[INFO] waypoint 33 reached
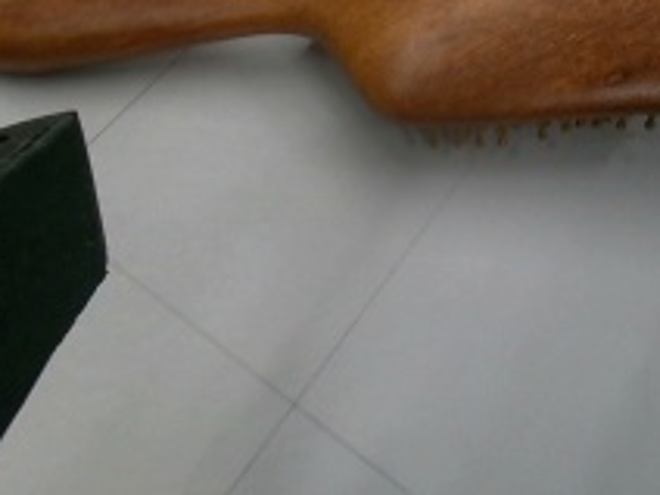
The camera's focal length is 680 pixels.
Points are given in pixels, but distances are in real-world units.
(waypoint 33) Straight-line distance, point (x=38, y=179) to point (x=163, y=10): 12.6 centimeters.
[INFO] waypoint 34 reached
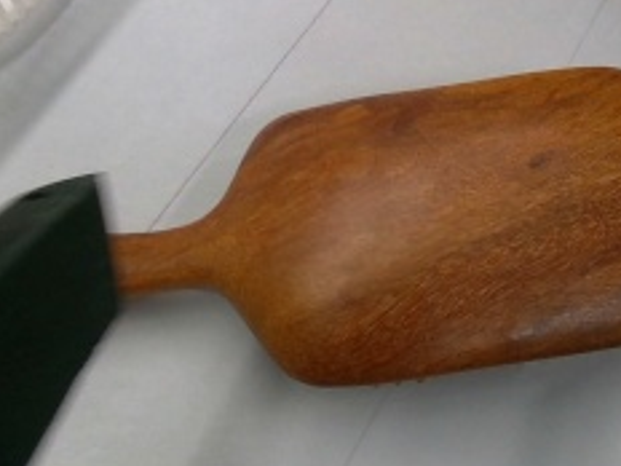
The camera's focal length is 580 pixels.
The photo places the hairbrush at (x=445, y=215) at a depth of 15.0 centimeters.
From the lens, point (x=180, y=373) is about 17.8 centimeters away.
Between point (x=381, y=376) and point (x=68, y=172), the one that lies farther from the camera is point (x=68, y=172).
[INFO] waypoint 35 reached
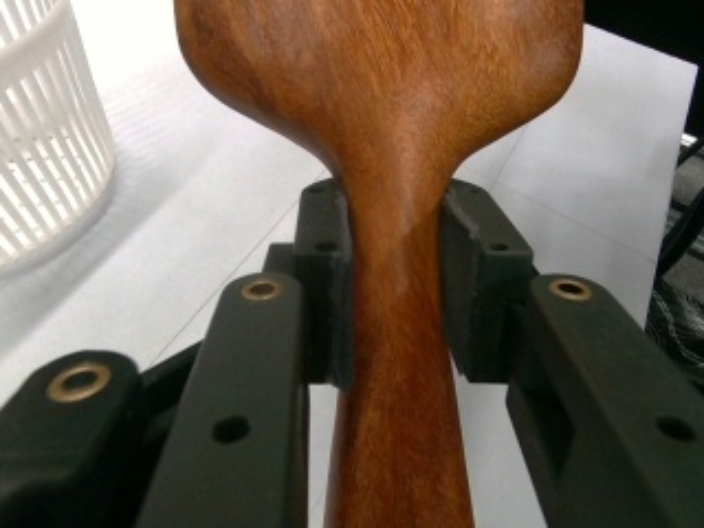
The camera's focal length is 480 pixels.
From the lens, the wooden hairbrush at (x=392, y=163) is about 8.5 centimeters away.
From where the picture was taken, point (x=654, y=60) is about 42.4 centimeters away.
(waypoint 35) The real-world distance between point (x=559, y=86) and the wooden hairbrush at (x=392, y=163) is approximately 3.5 centimeters.
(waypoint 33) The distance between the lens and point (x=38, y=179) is 8.0 centimeters.
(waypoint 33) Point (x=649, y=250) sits 20.2 centimeters from the camera.
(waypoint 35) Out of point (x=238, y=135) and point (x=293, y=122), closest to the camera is point (x=293, y=122).
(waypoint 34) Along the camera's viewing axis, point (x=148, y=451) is 17.0 centimeters out.
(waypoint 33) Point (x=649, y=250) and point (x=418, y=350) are 8.0 centimeters apart.
